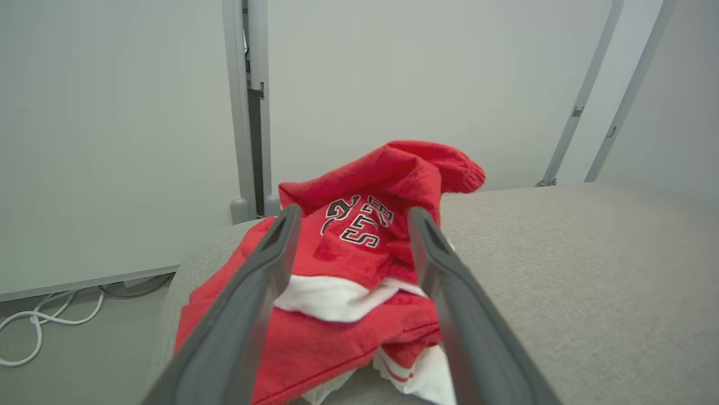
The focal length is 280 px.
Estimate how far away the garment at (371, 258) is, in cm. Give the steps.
Physical span: about 12.4 cm
Endpoints: (358, 367), (386, 145)
Apparent span = sqrt((386 - 358)^2 + (367 - 145)^2) = 224 px
Distance from the camera = focal length * physical span / apparent span = 280 * 12.4 / 224 = 15.5 cm
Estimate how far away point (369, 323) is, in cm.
14.5
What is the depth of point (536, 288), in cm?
27.5
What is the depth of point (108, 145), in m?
0.497
